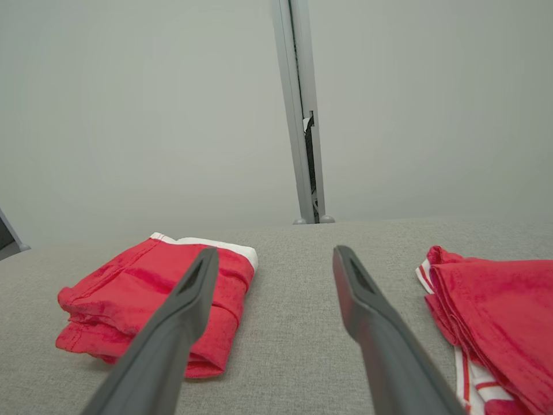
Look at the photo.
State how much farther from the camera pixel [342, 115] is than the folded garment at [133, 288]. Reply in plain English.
Pixel [342, 115] is 40.3 cm farther back.
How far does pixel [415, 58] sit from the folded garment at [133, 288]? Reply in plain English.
64.0 cm
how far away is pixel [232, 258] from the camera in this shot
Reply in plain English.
Looks like 28.7 cm.
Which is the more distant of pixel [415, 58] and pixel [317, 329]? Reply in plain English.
Pixel [415, 58] is the more distant one.
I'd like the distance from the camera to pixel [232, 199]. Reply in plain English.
Close to 75.9 cm.
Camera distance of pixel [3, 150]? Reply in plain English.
Close to 79.3 cm.
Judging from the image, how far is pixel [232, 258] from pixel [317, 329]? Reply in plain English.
Best guess: 10.9 cm.
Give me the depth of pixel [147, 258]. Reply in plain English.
Close to 29.2 cm.
